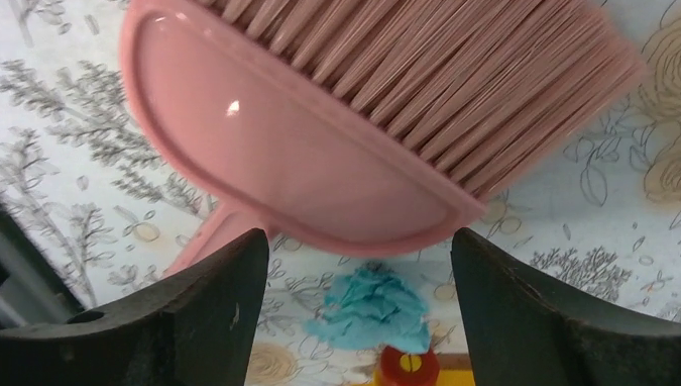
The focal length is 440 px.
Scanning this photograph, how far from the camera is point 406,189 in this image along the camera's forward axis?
140 millimetres

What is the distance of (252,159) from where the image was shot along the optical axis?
5.40 inches

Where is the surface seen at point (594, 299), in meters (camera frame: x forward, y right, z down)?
(0.084, 0.050, 0.021)

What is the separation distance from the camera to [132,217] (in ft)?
0.538

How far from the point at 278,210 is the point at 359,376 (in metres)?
0.126

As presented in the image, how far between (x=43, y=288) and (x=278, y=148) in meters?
0.137

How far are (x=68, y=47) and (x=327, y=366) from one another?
0.179m

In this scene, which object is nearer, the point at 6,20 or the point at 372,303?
the point at 6,20

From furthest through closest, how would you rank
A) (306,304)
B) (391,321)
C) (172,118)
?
(306,304) → (391,321) → (172,118)

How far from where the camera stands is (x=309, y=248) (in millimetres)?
172

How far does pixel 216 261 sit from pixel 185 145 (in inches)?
1.73

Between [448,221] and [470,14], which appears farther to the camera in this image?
[448,221]

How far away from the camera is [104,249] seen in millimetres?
175

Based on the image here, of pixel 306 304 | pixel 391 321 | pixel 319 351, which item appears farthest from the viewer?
pixel 319 351

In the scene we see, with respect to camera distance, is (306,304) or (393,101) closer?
(393,101)

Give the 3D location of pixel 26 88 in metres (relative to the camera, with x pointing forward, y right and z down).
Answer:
(0.132, -0.093, -0.031)

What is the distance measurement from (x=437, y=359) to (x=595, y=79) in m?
0.140

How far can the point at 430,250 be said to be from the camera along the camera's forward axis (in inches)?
6.76

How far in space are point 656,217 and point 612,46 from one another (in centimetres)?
8.2

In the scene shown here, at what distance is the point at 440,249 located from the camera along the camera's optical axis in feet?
0.563

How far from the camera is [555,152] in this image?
14.2cm

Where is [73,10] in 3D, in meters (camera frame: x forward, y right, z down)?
(0.118, -0.071, -0.049)

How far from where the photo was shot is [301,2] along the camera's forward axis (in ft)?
0.351
